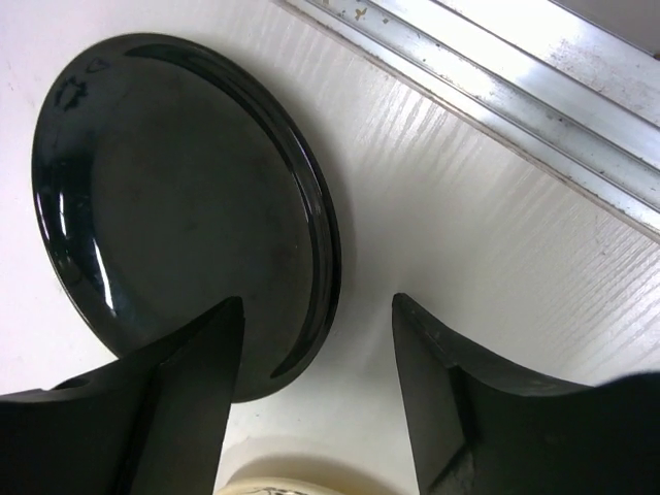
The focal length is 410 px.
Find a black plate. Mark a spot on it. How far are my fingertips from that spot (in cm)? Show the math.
Where the fingertips would meet: at (317, 303), depth ≈ 14.9 cm
Black plate: at (182, 198), depth ≈ 16.8 cm
Ahead = object depth − fingertip depth = 16.8 − 14.9 = 1.9 cm
Right of the fingertips ≈ -5.7 cm
Down from the fingertips ≈ -4.1 cm
Total distance = √(ahead² + right² + down²) = √(1.9² + (-5.7)² + (-4.1)²) = 7.3 cm
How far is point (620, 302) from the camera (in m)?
0.13
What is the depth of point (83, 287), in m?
0.20
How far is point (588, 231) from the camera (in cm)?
12.3
